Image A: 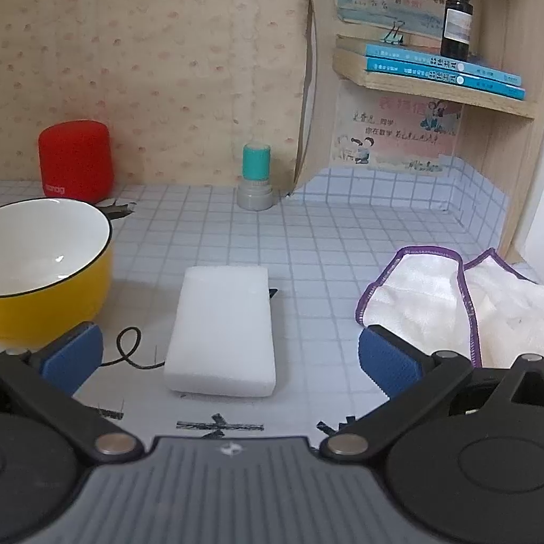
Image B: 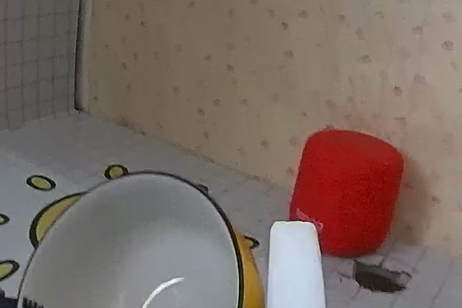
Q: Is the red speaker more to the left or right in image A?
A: Left.
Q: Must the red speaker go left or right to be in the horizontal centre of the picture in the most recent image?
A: Left.
